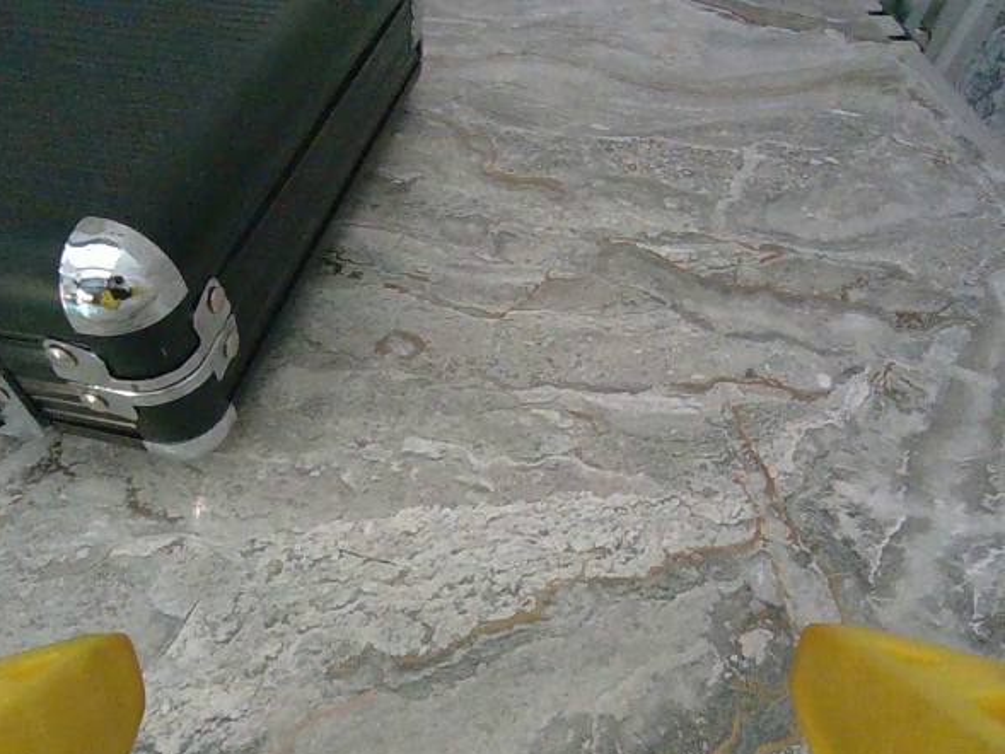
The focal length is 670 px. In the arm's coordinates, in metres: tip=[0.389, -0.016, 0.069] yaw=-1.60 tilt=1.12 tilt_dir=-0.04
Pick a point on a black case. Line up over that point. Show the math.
Black case: pixel (120, 154)
Where the gripper would land: (462, 748)
Offset right in the image ≈ -0.070 m
Offset up in the image ≈ 0.094 m
Image right, in the arm's axes = (cos(yaw), sin(yaw)) = (cos(-1.60), sin(-1.60)) = (-0.029, -1.000)
Image up, in the arm's axes = (-sin(yaw), cos(yaw)) = (1.000, -0.029)
Move = offset right * image right + offset up * image up = -0.070 * (-0.029, -1.000) + 0.094 * (1.000, -0.029) = (0.096, 0.067) m
New position = tip + move = (0.389, -0.016) + (0.096, 0.067) = (0.485, 0.051) m
Length of the move = sqrt(0.096^2 + 0.067^2) = 0.117 m
Lined up to begin with (within 0.02 m)? 0.117 >= 0.02, so no
